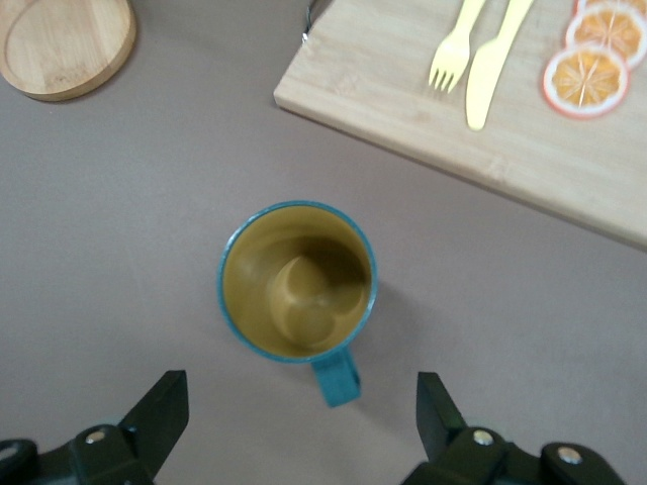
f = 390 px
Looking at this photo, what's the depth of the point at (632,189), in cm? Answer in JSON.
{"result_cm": 27.1}
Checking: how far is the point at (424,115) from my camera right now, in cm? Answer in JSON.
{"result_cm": 30.2}
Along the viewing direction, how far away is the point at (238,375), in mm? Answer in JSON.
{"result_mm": 281}
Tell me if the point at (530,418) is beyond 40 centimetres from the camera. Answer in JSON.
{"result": false}
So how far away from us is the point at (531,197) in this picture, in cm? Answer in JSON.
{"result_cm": 28.1}
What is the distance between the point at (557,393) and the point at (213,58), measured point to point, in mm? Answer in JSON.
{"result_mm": 385}
